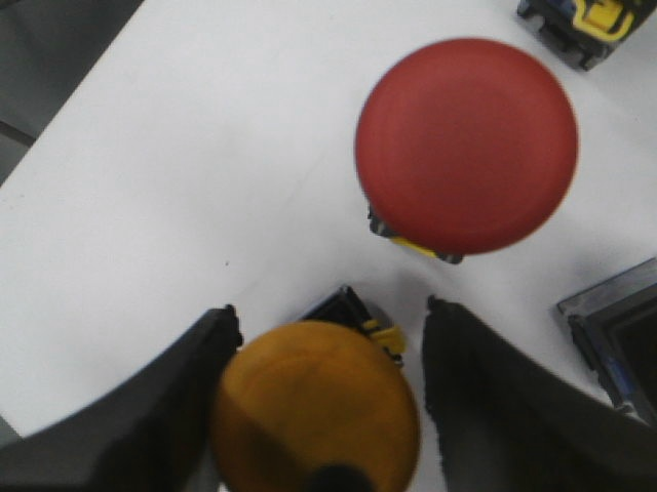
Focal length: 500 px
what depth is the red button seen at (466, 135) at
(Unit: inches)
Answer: about 3.4 inches
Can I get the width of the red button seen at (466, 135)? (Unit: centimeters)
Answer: about 3.8 centimeters
